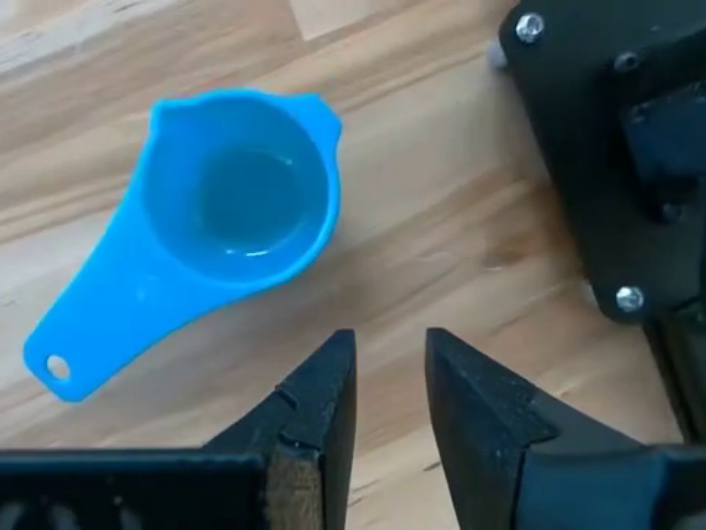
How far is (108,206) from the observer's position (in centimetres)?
19.0

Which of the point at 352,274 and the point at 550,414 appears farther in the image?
the point at 352,274

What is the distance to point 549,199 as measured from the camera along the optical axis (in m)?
0.205

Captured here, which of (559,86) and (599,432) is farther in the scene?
(559,86)

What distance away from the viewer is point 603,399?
0.215 meters

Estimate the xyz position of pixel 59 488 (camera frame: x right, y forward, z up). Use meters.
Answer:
(-0.022, 0.035, -0.016)

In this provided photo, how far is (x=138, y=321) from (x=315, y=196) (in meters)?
0.074

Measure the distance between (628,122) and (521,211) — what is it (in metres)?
0.055

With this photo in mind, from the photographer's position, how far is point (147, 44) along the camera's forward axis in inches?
7.34

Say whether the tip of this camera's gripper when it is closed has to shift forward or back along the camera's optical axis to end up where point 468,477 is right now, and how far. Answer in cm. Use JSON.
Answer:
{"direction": "back", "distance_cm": 3.0}

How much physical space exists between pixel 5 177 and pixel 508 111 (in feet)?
0.673

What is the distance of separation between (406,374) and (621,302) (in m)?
0.089

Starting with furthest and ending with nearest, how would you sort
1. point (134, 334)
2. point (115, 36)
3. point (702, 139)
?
point (115, 36)
point (134, 334)
point (702, 139)

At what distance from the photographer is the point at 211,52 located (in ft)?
0.619

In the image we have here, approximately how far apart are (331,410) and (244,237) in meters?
0.112

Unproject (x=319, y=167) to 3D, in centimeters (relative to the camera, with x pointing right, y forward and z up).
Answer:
(-1.1, 16.2, 3.3)

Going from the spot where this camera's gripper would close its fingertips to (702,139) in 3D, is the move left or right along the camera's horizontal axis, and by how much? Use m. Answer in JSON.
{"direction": "right", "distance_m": 0.090}

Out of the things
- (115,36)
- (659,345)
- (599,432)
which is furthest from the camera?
(659,345)

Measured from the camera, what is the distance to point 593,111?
0.572 ft

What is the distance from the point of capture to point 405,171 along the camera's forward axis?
199mm

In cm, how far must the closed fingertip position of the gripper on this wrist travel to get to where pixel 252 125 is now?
9.4

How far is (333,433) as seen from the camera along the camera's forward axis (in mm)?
64

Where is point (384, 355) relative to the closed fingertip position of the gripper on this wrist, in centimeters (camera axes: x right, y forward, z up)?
(0.4, 9.5, -2.0)

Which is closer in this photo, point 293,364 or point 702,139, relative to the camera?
point 702,139

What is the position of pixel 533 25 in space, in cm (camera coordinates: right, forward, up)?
(6.5, 17.2, 8.6)

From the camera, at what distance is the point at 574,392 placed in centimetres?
21.3

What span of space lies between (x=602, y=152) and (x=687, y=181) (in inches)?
1.36
